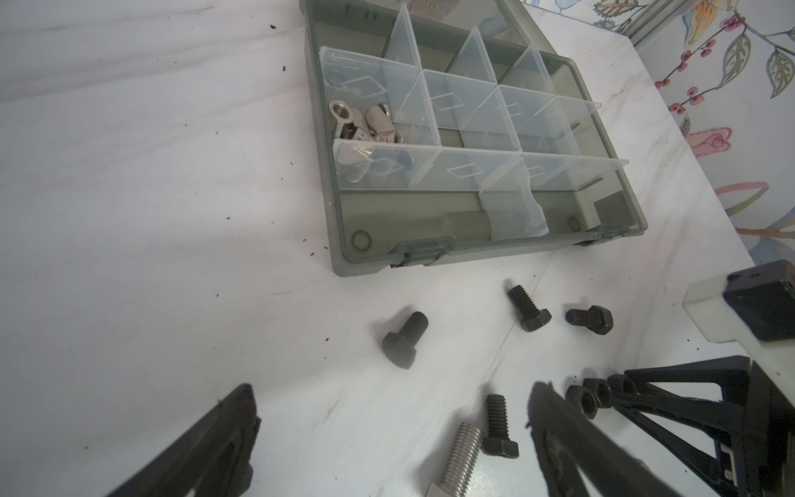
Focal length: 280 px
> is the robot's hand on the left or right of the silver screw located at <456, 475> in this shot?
left
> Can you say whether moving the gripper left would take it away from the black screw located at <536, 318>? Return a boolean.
true
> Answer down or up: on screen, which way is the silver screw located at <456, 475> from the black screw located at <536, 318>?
down
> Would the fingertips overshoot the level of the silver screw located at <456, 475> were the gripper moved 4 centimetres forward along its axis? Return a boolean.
true
